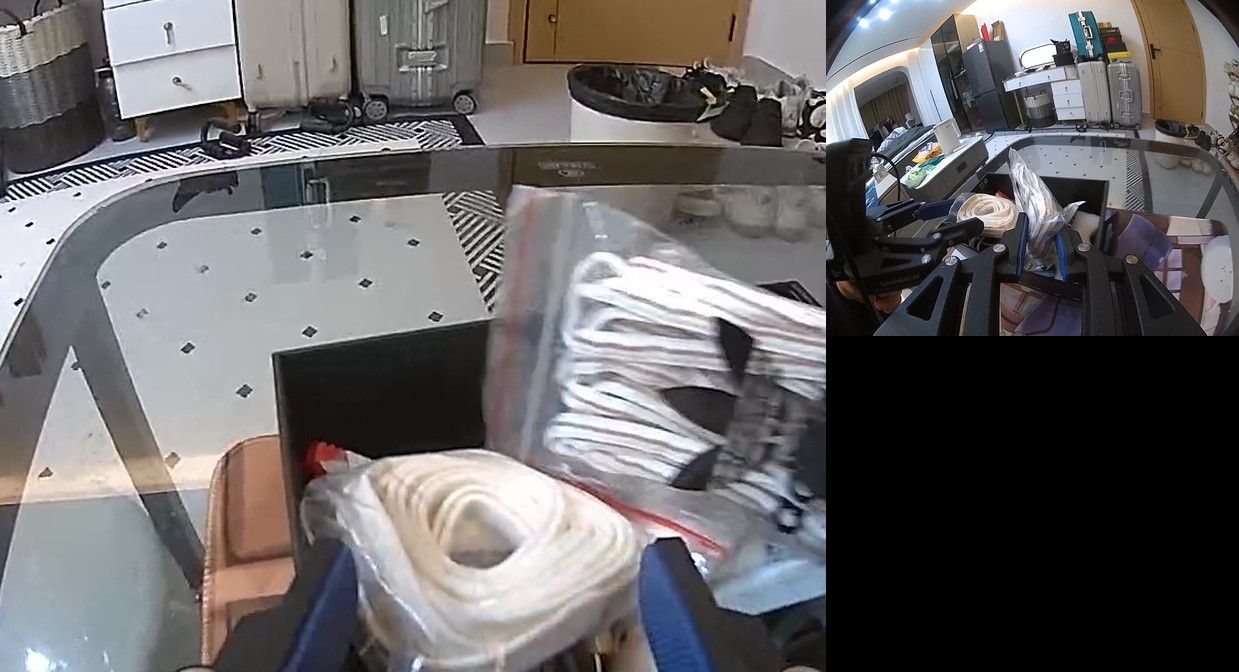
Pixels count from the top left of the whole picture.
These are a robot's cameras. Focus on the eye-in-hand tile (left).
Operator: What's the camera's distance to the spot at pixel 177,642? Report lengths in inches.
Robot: 7.7 in
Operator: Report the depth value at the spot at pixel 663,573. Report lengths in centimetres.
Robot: 9.6 cm
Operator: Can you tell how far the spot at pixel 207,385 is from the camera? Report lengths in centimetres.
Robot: 29.9 cm
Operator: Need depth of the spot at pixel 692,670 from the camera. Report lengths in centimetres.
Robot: 7.6 cm
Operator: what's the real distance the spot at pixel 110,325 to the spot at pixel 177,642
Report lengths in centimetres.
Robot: 19.7 cm
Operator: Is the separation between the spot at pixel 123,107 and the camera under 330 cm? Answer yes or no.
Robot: Yes
